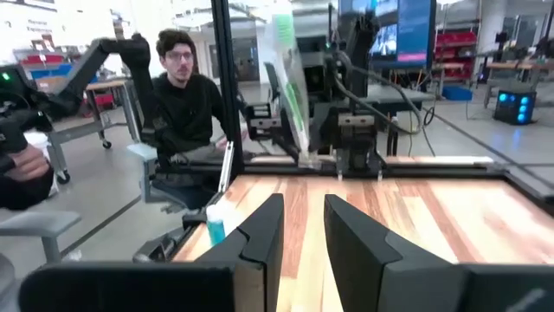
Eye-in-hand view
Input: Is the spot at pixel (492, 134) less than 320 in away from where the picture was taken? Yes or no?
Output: Yes.
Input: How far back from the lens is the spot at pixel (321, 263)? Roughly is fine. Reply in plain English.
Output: About 19 in from the camera.
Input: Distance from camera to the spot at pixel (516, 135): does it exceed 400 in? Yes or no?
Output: No.
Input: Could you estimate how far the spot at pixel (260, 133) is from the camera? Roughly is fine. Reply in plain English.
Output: 16 in from the camera.
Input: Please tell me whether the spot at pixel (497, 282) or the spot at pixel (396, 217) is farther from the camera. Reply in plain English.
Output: I think the spot at pixel (396, 217).
